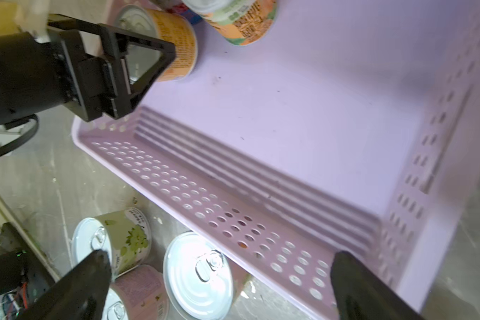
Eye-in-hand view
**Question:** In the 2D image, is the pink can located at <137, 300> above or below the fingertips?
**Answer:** Below.

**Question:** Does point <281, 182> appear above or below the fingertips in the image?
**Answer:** Above.

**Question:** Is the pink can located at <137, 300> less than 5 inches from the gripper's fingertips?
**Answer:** Nope.

